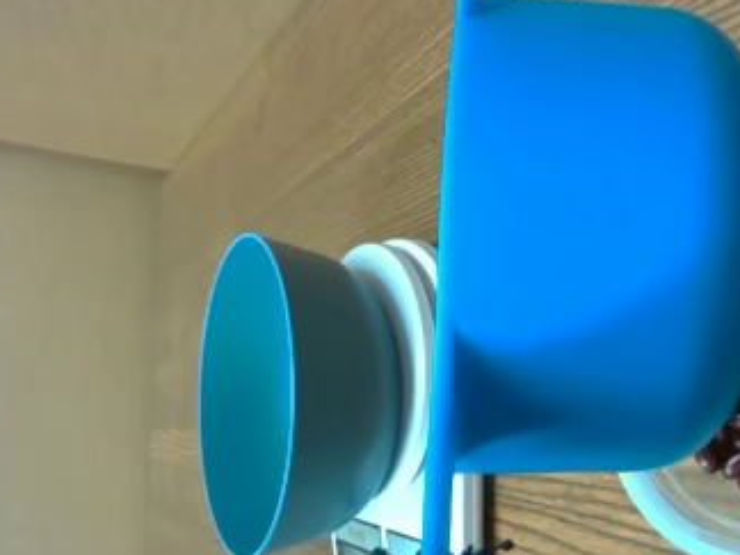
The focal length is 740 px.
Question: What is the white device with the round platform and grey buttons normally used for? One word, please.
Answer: Weighing

Question: is the point at <528, 197> further away than 0.18 m from cam
Return JSON.
Answer: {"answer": false}

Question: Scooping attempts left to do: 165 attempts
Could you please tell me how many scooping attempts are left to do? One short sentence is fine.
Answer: There are 165 attempts left to do.

Question: How far is the spot @ <604, 238> from where the picture was taken, in m? Roughly is fine. Return JSON.
Answer: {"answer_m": 0.09}

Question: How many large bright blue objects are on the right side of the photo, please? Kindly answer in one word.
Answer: One

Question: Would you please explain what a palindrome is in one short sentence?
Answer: A palindrome is a word or phrase that reads the same forwards and backwards.

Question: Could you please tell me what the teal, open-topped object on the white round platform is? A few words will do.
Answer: A teal bowl

